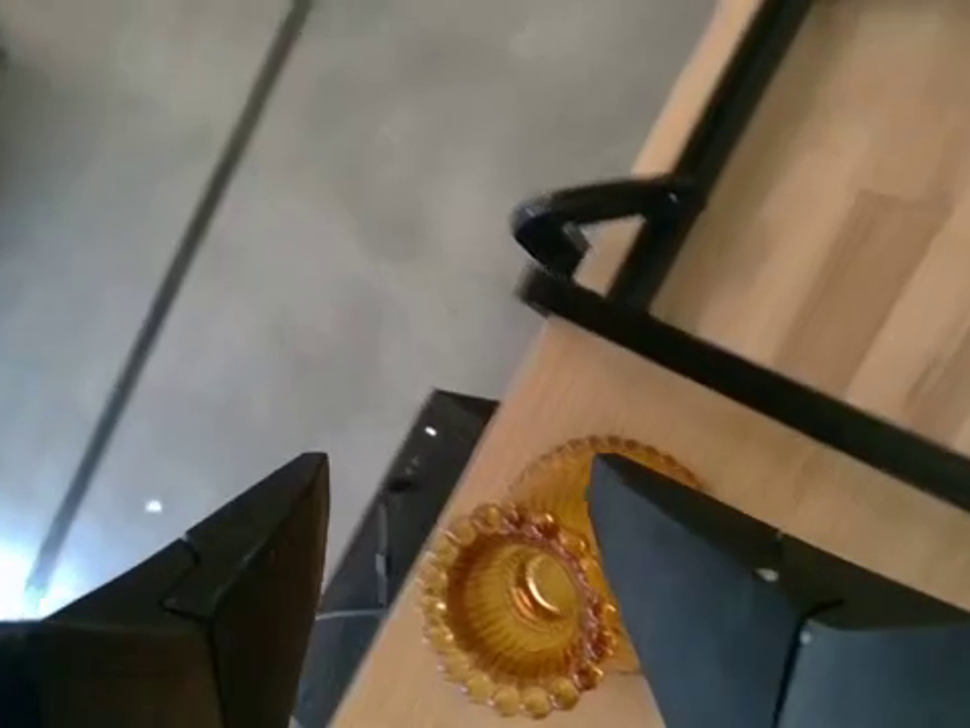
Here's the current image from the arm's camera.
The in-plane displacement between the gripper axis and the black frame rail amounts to 11.4 cm to the right and 1.9 cm up.
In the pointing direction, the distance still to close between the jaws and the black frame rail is 23.3 cm.
